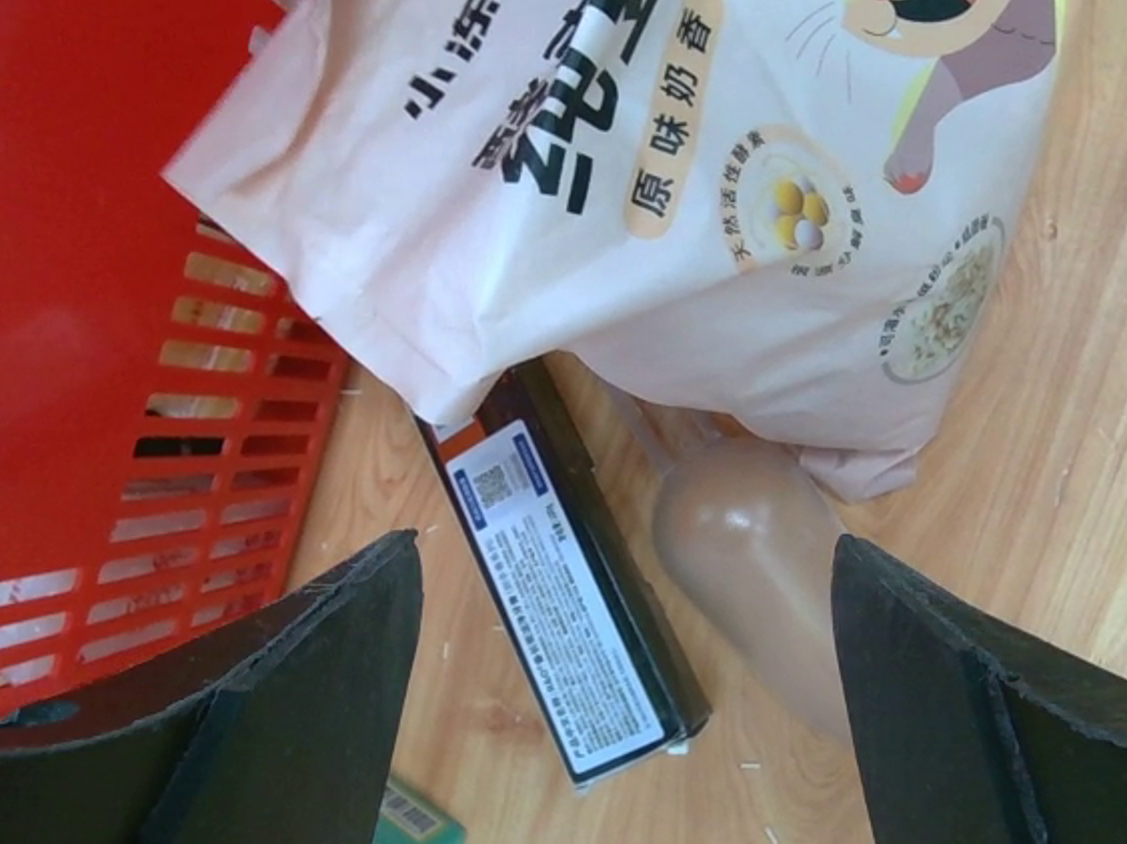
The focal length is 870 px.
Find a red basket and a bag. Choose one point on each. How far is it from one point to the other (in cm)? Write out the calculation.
Red basket: at (53, 379), depth: about 24.9 cm
Bag: at (671, 173), depth: about 17.0 cm
Offset across the image: about 17.9 cm
Depth offset = 24.9 - 17.0 = 7.9 cm
Distance = sqrt(offset across the image^2 + depth offset^2) = sqrt(17.9^2 + 7.9^2) = 19.6 cm
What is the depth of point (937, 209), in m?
0.210
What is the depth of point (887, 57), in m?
0.199
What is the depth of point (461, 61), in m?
0.194
